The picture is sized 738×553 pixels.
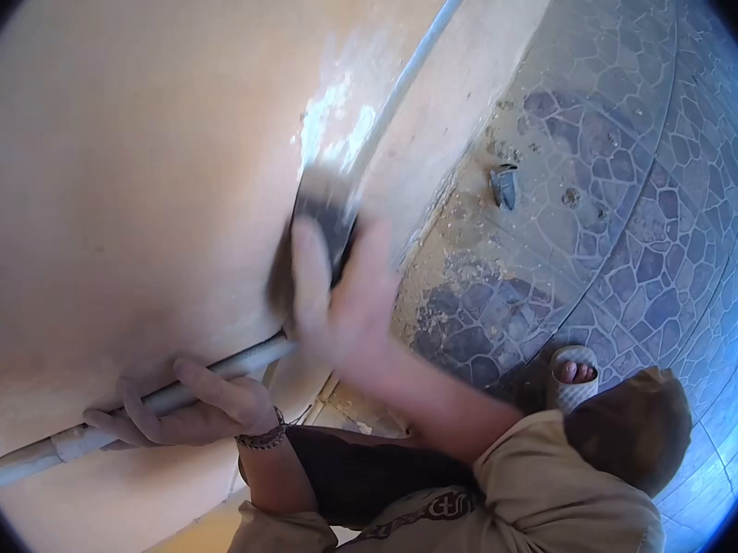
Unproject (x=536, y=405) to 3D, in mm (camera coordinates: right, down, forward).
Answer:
(341, 262, 458)

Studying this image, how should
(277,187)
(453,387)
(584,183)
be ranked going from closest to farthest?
(277,187) → (453,387) → (584,183)

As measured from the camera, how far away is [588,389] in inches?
14.18

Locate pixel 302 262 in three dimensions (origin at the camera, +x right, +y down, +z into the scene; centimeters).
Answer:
(-4.2, -0.9, 17.7)

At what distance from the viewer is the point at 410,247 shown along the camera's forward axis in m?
0.503

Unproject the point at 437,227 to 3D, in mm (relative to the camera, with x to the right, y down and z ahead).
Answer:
(122, -87, 488)

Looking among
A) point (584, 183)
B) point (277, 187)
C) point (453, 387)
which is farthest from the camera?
point (584, 183)

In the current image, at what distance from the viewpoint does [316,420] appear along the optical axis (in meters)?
0.722

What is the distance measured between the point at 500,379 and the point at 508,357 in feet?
0.169

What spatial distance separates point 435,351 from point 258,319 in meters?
0.393

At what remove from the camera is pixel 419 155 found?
0.984ft

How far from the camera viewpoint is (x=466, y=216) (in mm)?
460

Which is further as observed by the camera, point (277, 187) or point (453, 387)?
point (453, 387)

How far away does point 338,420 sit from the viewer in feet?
2.301

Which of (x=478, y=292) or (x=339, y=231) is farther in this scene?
(x=478, y=292)

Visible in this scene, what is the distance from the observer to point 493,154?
41.2cm

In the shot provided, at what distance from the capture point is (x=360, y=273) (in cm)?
17.4

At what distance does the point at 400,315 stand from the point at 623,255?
17.57 inches

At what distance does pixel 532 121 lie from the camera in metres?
0.369

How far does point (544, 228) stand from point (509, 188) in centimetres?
9.0

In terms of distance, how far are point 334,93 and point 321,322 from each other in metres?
0.144

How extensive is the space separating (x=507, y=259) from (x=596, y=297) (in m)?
0.184
